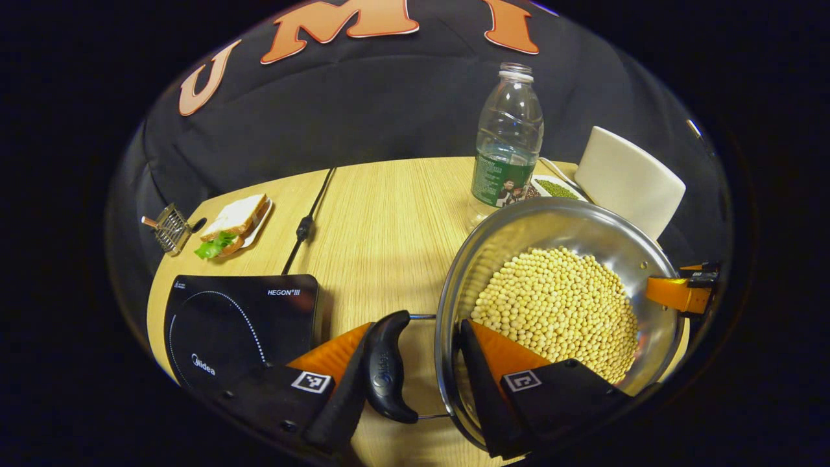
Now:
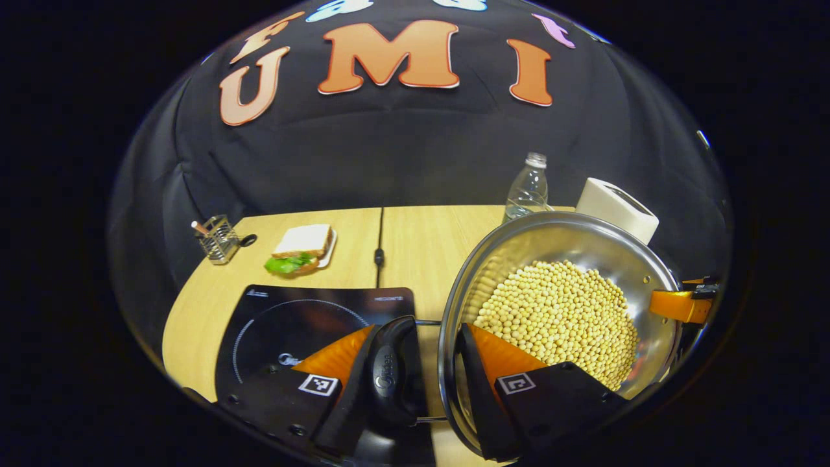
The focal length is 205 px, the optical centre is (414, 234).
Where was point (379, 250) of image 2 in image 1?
[306, 219]
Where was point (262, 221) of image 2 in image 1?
[216, 202]
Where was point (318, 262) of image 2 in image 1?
[242, 241]
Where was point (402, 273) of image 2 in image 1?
[334, 249]
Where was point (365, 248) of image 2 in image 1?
[299, 219]
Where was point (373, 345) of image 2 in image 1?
on the gripper
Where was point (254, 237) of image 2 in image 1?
[204, 221]
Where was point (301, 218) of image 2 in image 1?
[251, 194]
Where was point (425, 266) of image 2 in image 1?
[367, 238]
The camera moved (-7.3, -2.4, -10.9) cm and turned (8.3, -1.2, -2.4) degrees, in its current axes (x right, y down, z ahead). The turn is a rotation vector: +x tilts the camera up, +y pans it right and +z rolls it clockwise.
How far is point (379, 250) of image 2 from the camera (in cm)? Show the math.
Match in image 1: (306, 219)
Lens distortion: too large to triangulate
Depth ≈ 36.2 cm
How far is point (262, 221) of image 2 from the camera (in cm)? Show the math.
Match in image 1: (216, 202)
Lens distortion: too large to triangulate
Depth ≈ 49.7 cm
